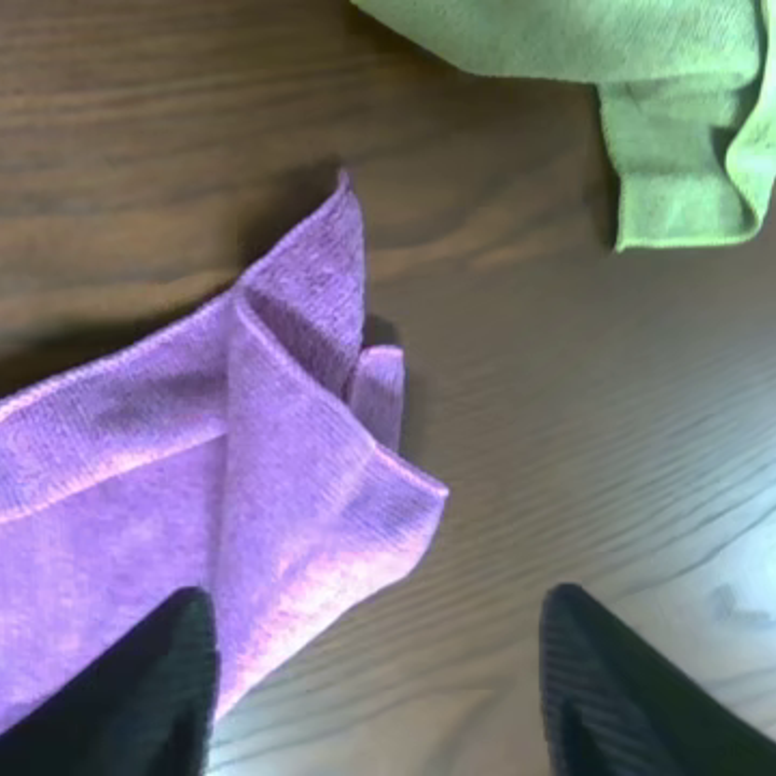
Q1. For the gripper to line itself up with the green cloth near 723,108, does it need to move left or right?
A1. right

Q2. Pick the lilac cloth near 190,464 as your reference: is the green cloth near 723,108 to the left or to the right in the frame?
A2. right

Q3. To be placed on the lilac cloth near 190,464, does the green cloth near 723,108 have to go down or up in the frame?
A3. down

